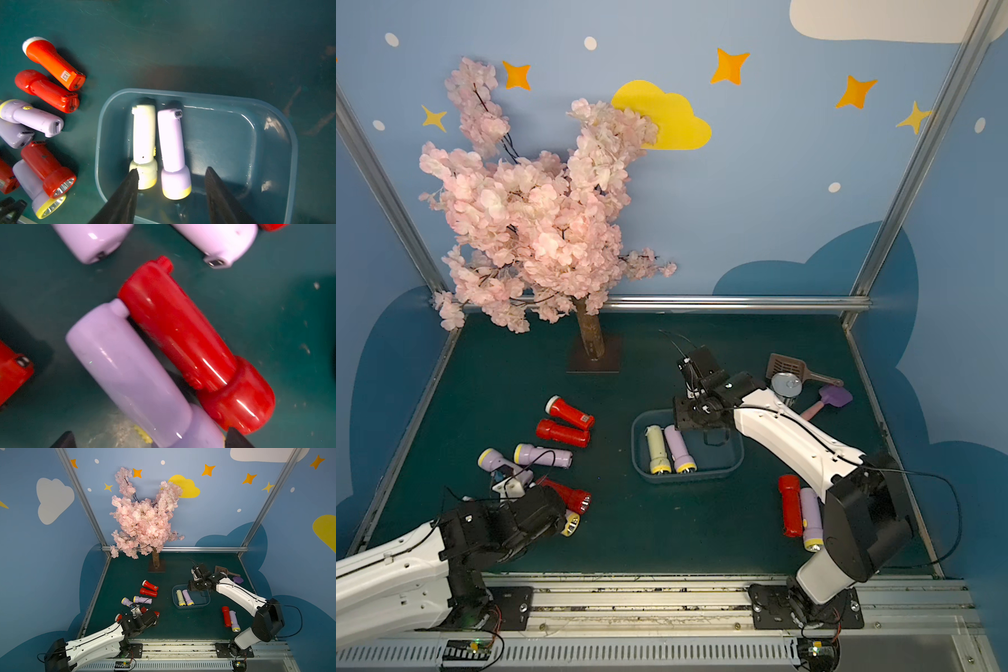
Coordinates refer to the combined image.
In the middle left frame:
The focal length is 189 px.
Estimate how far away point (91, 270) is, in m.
0.132
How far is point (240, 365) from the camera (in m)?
0.123
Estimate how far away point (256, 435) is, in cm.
17.1
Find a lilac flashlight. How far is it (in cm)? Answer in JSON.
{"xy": [130, 377], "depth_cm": 10.5}
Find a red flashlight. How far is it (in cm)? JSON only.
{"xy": [187, 330], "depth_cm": 11.2}
